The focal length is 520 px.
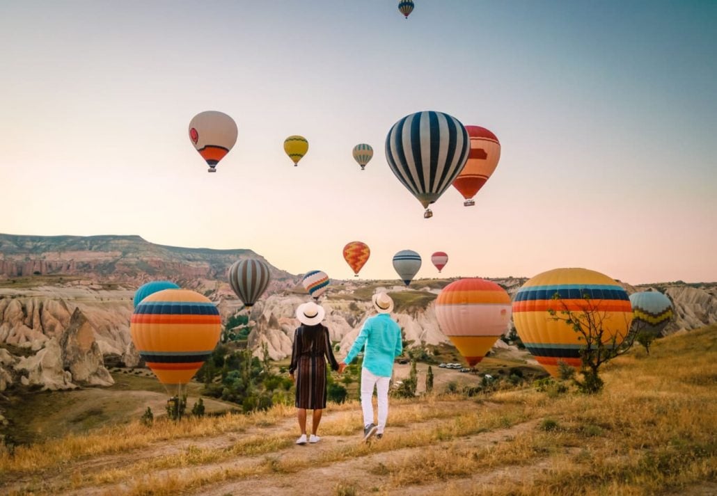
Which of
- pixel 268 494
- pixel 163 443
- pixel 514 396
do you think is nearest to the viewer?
pixel 268 494

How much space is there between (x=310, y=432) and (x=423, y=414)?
3.10 metres

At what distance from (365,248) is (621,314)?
43063mm

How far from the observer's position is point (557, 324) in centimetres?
1675

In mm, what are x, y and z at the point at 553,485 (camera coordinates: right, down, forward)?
(2486, 3042, 6586)

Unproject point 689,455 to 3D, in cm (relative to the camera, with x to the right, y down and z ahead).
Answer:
(504, 316, 785)

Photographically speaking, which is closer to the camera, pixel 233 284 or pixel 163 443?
pixel 163 443

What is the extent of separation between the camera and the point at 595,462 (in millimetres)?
7438

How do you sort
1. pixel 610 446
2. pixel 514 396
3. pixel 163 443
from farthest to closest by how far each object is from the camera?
pixel 514 396, pixel 163 443, pixel 610 446

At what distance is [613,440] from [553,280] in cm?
913

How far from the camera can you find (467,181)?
27.8 m

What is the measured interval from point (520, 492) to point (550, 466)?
137 centimetres

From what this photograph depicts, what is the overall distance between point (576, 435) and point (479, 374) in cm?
4344

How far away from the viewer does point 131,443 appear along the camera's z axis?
9.95 m

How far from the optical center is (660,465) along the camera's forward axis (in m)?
7.39

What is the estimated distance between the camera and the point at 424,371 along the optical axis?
5366 cm

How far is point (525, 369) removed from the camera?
54.0 m

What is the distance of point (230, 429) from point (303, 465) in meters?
4.26

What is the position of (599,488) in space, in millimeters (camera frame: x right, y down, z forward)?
(3050, 3054, 6535)

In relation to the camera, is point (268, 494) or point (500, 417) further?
point (500, 417)

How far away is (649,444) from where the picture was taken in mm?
8664

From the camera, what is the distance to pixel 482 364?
5825cm
